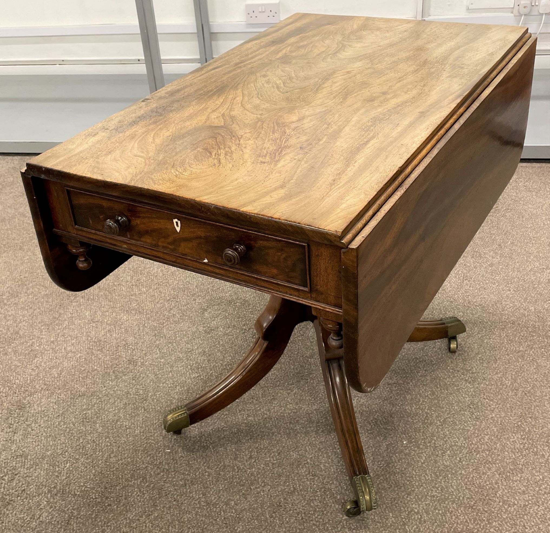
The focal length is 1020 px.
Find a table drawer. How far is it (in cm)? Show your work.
Pixel: (192, 238)
Opposite edges: (72, 205), (306, 268)
Size in the image = √((306 - 72)² + (268 - 205)²) = 242 px
Real size ≈ 38.8 cm
Depth = focal length × real size / size in the image = 1020 × 38.8 / 242 = 163.5 cm
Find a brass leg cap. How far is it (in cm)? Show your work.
Pixel: (362, 496)
Opposite edges: (356, 516), (367, 474)
Size in the image = √((367 - 356)² + (516 - 474)²) = 43 px
Real size ≈ 8.3 cm
Depth = focal length × real size / size in the image = 1020 × 8.3 / 43 = 196.9 cm
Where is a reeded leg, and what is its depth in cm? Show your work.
Pixel: (345, 416)
Opposite edges: (322, 319), (364, 510)
Size in the image = √((364 - 322)² + (510 - 319)²) = 196 px
Real size ≈ 39.2 cm
Depth = focal length × real size / size in the image = 1020 × 39.2 / 196 = 204.0 cm
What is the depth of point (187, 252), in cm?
165.0
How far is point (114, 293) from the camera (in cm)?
268.9
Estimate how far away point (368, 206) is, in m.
1.52
